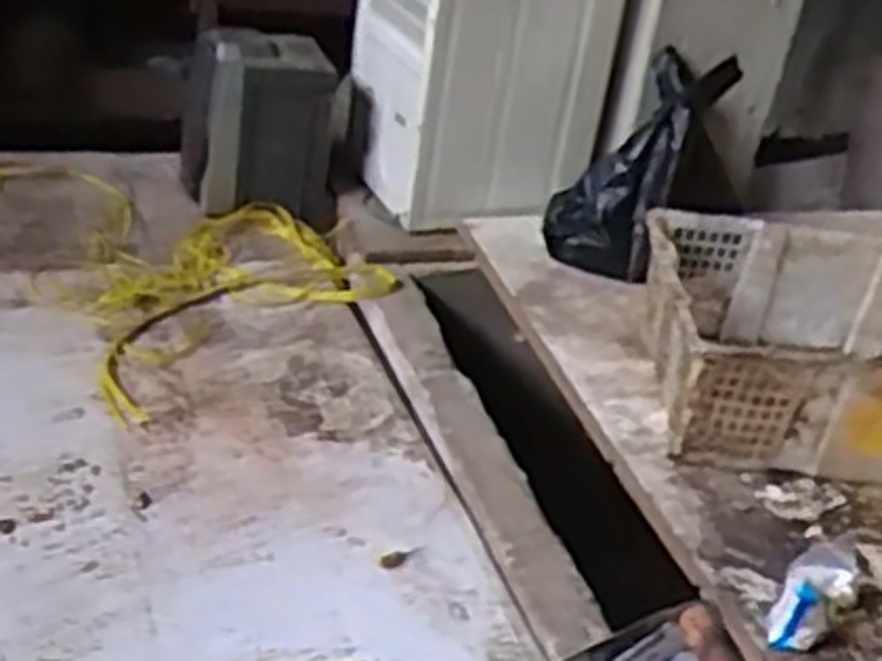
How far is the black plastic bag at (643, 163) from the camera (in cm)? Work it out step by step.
Edges: (736, 56), (577, 269)
Actual size ≈ 37.6 cm
Size in the image = √((736 - 577)² + (269 - 56)²) = 266 px
Focal length ≈ 1170 px
Distance from the camera = focal length · actual size / size in the image = 1170 · 37.6 / 266 = 165.4 cm
